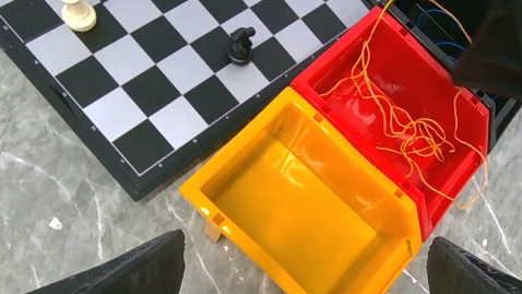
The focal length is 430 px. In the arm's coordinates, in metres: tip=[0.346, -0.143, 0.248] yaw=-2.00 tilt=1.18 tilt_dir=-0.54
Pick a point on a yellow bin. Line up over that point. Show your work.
Yellow bin: pixel (287, 190)
Where the gripper would land: (245, 288)
Error right in the image ≈ 0.033 m
Error up in the image ≈ 0.089 m
Image right, in the arm's axes = (cos(yaw), sin(yaw)) = (cos(-2.00), sin(-2.00)) = (-0.416, -0.909)
Image up, in the arm's axes = (-sin(yaw), cos(yaw)) = (0.909, -0.416)
Move = error right × image right + error up × image up = 0.033 × (-0.416, -0.909) + 0.089 × (0.909, -0.416) = (0.067, -0.067) m
Goal = tip + move = (0.346, -0.143) + (0.067, -0.067) = (0.413, -0.210) m
Distance to move = √(0.067² + (-0.067)²) = 0.095 m
Lined up to begin with (within 0.02 m)? 0.095 ≥ 0.02, so no
